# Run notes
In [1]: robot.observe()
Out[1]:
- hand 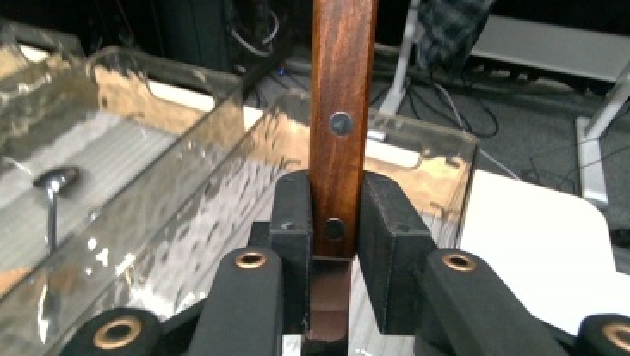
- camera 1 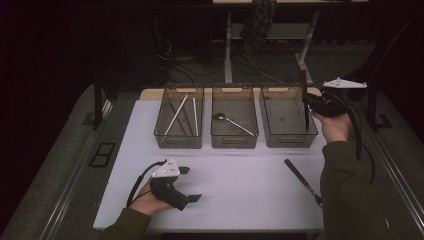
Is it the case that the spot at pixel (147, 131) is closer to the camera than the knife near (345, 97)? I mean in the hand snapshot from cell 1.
no

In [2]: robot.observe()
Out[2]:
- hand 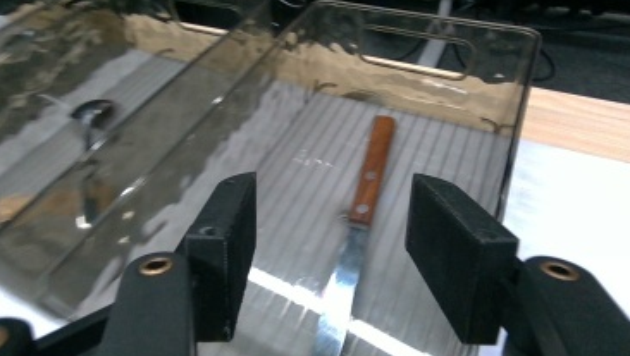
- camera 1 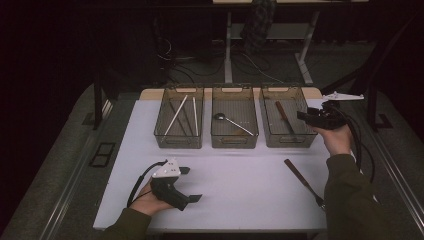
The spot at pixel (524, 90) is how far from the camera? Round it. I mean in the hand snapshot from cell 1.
174 cm

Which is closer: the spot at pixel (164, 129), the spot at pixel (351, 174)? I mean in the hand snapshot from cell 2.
the spot at pixel (164, 129)

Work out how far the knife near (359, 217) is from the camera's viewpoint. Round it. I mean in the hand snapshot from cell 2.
23 cm

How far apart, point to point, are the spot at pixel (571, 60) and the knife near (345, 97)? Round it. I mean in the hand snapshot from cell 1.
169 cm

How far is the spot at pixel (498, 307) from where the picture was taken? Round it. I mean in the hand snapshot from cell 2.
7 cm

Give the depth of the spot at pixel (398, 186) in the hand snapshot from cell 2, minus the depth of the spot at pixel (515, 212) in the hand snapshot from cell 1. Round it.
-9 cm

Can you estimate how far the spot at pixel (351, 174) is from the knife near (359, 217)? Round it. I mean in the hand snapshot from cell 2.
4 cm

